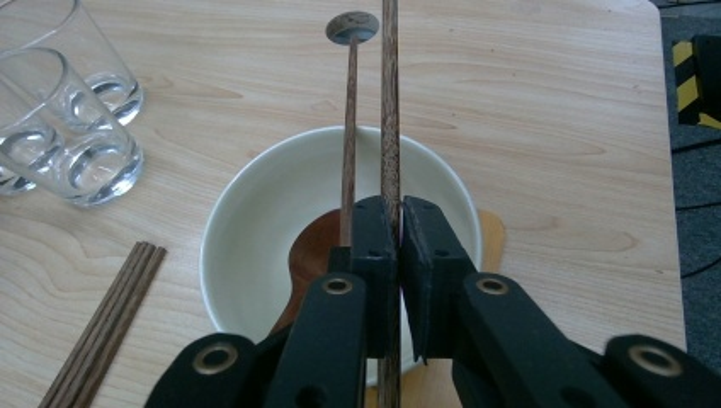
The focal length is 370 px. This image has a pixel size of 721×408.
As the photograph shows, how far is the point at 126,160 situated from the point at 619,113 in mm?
352

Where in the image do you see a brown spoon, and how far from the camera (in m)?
[310, 250], 0.192 m

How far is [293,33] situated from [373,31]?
75mm

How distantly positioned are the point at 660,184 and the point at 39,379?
0.39m

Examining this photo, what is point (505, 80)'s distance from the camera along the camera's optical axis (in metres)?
0.28

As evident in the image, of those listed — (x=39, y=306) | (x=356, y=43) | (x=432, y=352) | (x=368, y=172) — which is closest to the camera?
(x=432, y=352)

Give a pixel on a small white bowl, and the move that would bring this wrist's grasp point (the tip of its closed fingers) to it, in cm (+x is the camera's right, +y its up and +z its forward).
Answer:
[257, 223], offset (-6.2, -0.4, 8.0)

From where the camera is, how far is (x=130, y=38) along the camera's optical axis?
1.222ft

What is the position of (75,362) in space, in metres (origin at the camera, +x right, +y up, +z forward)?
(-0.162, -0.091, 0.210)

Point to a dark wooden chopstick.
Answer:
[388,102]

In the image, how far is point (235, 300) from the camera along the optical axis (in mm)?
165

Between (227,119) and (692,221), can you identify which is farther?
(692,221)

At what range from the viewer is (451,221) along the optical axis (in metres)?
0.17

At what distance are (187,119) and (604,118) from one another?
316mm

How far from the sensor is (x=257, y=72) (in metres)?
0.32

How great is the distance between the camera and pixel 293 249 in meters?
0.19

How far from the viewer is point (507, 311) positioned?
0.207 ft

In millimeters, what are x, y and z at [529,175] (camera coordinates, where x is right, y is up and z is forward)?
(111, 18, 240)

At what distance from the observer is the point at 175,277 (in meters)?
0.23

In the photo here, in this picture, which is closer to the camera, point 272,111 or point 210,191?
point 210,191
